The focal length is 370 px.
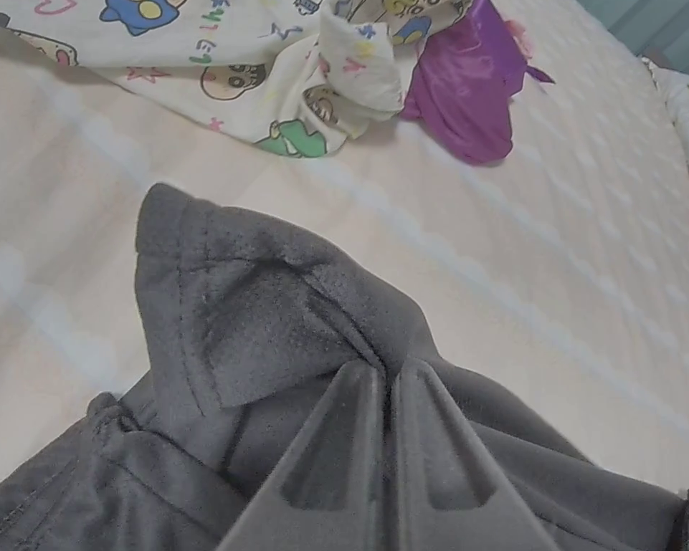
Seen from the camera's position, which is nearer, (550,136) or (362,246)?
(362,246)

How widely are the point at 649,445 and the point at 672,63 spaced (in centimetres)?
152.6

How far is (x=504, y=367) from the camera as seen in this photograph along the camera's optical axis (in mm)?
223

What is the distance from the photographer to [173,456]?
0.431 ft

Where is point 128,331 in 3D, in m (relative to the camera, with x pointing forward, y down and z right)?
(0.155, 0.028, -0.093)

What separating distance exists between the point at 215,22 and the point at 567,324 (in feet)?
1.05

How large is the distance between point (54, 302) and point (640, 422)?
39.8 cm

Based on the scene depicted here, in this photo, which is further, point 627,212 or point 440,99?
point 627,212

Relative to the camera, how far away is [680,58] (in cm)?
90.5

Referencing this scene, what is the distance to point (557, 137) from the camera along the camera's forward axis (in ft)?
1.13

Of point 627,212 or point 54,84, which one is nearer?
point 54,84

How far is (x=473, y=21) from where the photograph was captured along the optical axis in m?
0.25

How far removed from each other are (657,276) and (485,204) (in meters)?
0.26

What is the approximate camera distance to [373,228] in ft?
0.71

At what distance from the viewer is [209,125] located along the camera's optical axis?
191 millimetres

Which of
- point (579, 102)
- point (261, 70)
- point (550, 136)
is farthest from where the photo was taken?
point (579, 102)

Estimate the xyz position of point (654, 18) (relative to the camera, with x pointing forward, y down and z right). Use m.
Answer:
(0.843, -0.860, 1.132)

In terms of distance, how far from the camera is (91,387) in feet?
0.47

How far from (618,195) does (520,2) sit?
407 mm

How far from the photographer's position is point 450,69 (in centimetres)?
23.8

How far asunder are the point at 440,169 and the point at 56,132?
24.2 centimetres

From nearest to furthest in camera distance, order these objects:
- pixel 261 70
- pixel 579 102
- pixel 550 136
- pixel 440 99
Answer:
pixel 261 70
pixel 440 99
pixel 550 136
pixel 579 102

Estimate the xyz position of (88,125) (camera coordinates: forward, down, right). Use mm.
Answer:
(165, -70, -137)
